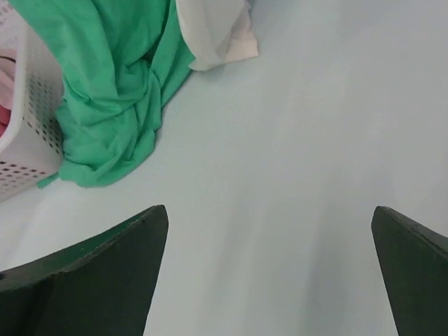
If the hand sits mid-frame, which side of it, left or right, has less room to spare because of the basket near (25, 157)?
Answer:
left
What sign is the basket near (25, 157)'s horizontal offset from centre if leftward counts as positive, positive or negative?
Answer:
positive
